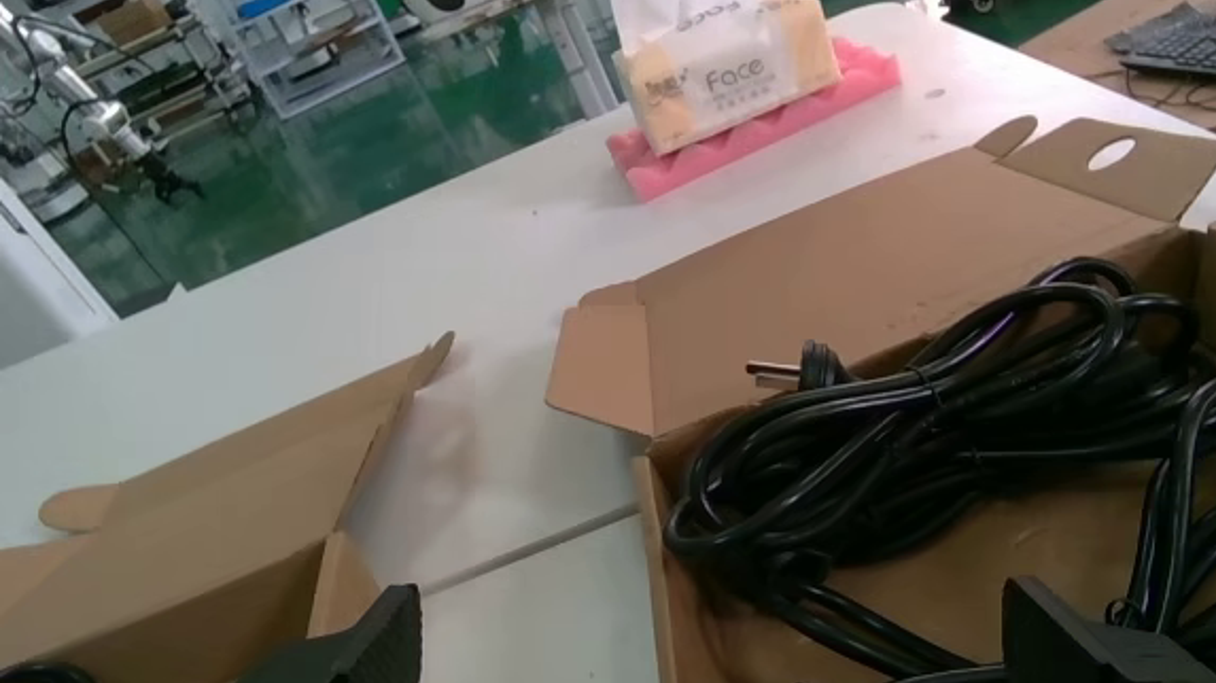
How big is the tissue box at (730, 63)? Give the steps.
Actual span: about 16.1 cm
Endpoints: (630, 104), (827, 25)
Span in pixels = sqrt((827 - 630)^2 + (104 - 25)^2) = 212 px
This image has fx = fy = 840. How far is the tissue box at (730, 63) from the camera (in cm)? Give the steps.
Distance from the camera = focal length * actual span / span in pixels = 840 * 16.1 / 212 = 63.8 cm
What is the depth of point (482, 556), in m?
0.399
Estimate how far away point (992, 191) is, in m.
0.435
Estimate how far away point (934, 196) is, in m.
0.458
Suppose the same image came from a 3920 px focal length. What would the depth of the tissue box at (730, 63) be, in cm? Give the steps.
Distance from the camera = focal length * actual span / span in pixels = 3920 * 16.1 / 212 = 297.7 cm
